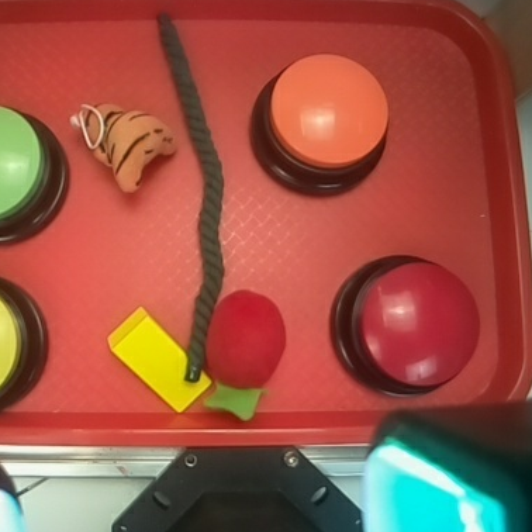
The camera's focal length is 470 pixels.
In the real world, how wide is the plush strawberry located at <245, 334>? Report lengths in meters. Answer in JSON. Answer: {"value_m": 0.040}
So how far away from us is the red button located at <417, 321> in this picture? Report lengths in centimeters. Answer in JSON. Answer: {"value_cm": 25.5}
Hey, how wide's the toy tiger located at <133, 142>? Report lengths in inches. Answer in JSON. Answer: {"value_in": 1.9}
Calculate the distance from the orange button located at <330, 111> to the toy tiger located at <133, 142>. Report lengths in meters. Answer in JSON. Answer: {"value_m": 0.117}
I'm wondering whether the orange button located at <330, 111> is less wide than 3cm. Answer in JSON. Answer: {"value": false}
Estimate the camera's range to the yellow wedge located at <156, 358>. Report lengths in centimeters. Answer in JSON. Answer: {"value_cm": 28.2}
